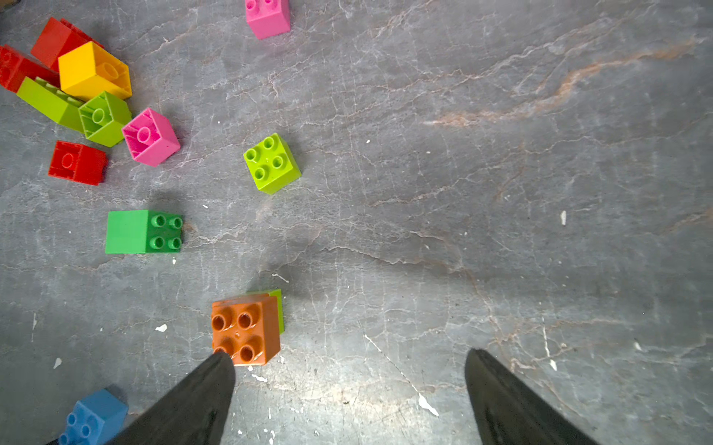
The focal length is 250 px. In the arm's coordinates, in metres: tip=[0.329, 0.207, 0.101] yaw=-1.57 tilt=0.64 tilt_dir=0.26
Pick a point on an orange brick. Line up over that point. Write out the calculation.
Orange brick: pixel (245, 327)
Spot straight below the gripper: (374, 315)
Gap right in the image ≈ -0.065 m
Gap up in the image ≈ 0.002 m
Image right, in the arm's axes = (cos(yaw), sin(yaw)) = (cos(-1.57), sin(-1.57)) = (0.001, -1.000)
Image up, in the arm's axes = (-sin(yaw), cos(yaw)) = (1.000, 0.001)
Move = gap right × image right + gap up × image up = -0.065 × (0.001, -1.000) + 0.002 × (1.000, 0.001) = (0.002, 0.065) m
New position = tip + move = (0.329, 0.207) + (0.002, 0.065) = (0.331, 0.272) m
Distance to move = √(0.002² + 0.065²) = 0.065 m
Lined up before the move (within 0.02 m)? 0.065 ≥ 0.02, so no
